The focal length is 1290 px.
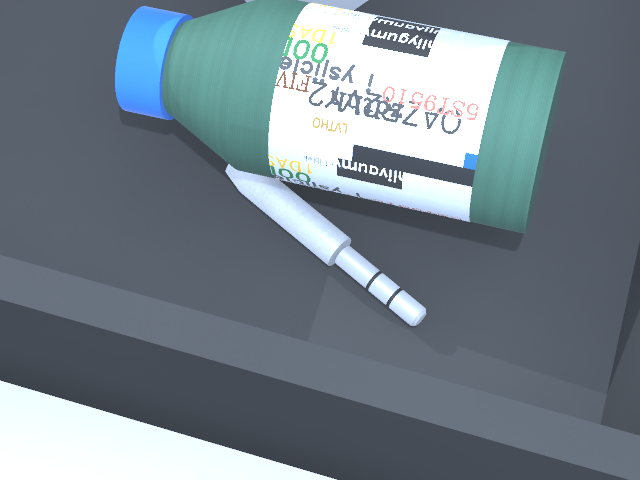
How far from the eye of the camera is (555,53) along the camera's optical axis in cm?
33.5

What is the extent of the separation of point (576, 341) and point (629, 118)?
0.243 feet

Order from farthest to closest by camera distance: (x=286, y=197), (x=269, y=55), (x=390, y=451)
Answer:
(x=286, y=197)
(x=269, y=55)
(x=390, y=451)

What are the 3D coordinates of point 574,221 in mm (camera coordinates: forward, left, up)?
(374, -74, 5)

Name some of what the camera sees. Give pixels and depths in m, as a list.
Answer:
- plug [323, 239]: 0.361 m

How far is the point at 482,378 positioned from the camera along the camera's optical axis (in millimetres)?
355

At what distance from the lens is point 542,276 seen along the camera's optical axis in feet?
1.20

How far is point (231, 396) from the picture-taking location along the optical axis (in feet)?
0.99

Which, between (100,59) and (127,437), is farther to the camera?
(100,59)

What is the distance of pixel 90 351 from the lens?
30.3 centimetres

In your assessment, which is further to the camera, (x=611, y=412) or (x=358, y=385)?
(x=611, y=412)

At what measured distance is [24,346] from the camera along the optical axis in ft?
1.04

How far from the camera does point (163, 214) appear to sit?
0.37m

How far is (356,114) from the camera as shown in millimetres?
330

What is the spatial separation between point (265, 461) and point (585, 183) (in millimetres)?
124

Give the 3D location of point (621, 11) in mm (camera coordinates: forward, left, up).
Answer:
(403, -94, 71)

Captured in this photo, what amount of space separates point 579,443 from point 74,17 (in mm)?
214

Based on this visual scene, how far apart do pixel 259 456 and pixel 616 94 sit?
0.15 metres
